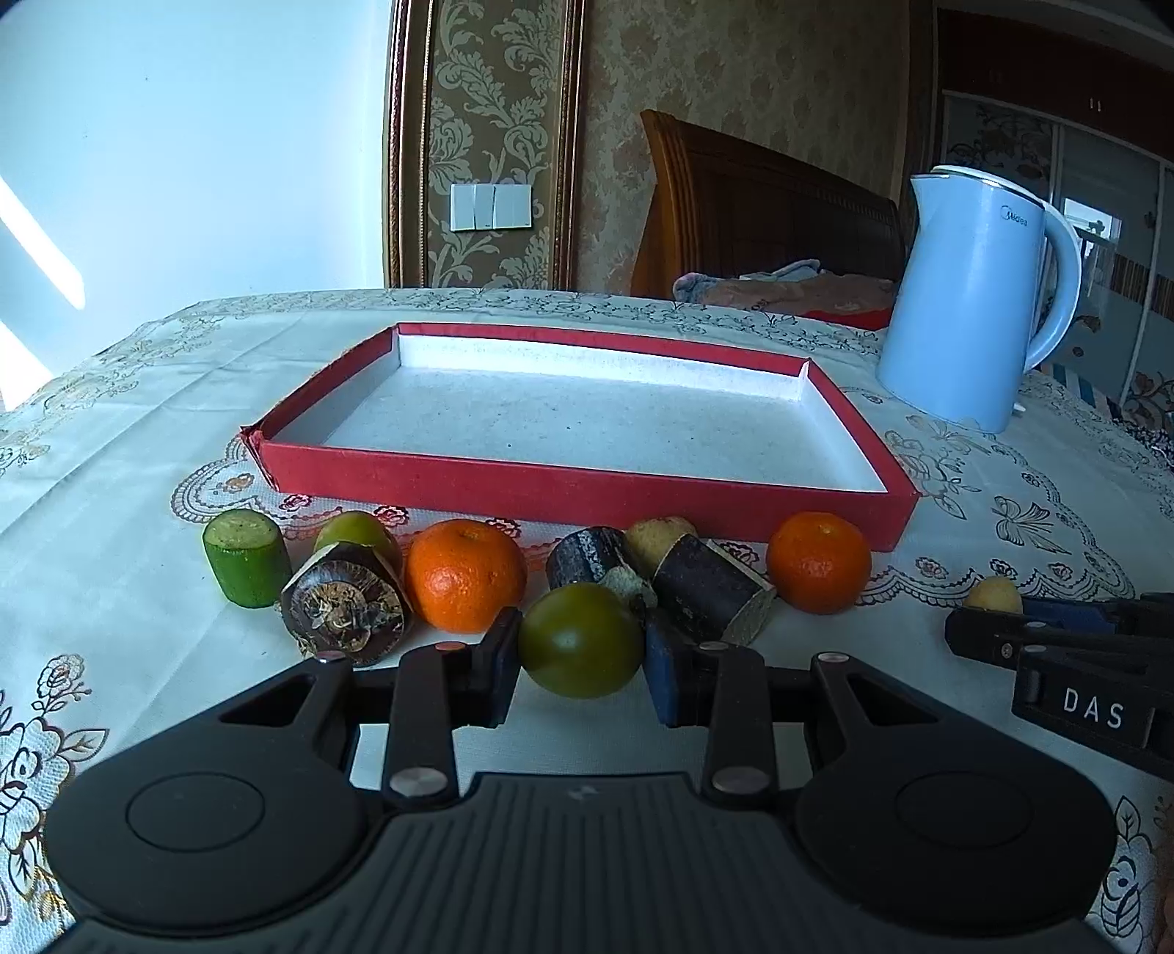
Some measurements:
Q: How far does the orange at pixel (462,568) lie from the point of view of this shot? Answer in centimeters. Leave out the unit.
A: 17.4
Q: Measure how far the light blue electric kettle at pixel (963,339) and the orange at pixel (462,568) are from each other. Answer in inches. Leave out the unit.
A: 17.9
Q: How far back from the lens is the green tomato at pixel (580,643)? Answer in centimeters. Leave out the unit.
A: 13.3
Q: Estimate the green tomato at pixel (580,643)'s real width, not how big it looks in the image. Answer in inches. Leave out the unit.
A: 1.2
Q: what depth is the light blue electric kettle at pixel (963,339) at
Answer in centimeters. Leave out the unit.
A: 38.3
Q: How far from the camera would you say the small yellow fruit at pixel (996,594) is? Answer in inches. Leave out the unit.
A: 6.4
